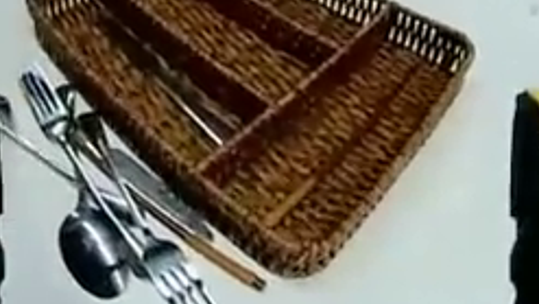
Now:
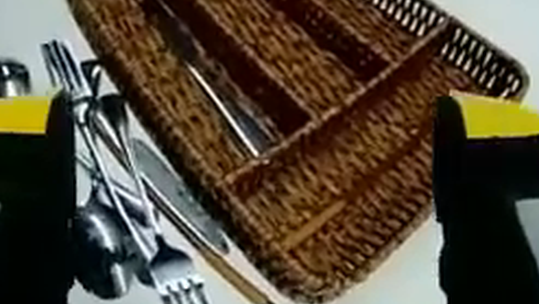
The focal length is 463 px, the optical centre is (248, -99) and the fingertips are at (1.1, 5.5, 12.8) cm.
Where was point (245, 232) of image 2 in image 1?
[224, 216]
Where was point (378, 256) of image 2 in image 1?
[353, 225]
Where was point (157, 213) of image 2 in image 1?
[142, 211]
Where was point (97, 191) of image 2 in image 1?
[83, 197]
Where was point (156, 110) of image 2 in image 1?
[127, 117]
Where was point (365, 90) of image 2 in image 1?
[316, 76]
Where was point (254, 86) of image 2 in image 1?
[215, 87]
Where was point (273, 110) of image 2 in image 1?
[237, 107]
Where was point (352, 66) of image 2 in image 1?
[305, 60]
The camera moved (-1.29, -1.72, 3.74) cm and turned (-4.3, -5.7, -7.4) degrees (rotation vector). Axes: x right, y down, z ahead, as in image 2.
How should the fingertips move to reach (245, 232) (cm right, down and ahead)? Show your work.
Same point in image 1: (224, 216)
Lens distortion: too large to triangulate
Depth by eye ≈ 22.2 cm
Right of the camera ≈ -0.2 cm
Down from the camera ≈ 19.6 cm
From the fingertips = (right, down, depth) - fingertips = (-0.2, 19.6, 22.2) - (1.1, 5.5, 12.8) = (-1.3, 14.1, 9.4) cm
Between the fingers? no
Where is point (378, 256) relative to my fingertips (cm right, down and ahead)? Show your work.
Same point in image 1: (353, 225)
Lens distortion: too large to triangulate
Depth by eye ≈ 18.9 cm
Right of the camera ≈ 7.1 cm
Down from the camera ≈ 19.3 cm
From the fingertips = (right, down, depth) - fingertips = (7.1, 19.3, 18.9) - (1.1, 5.5, 12.8) = (6.0, 13.8, 6.1) cm
Between the fingers? no
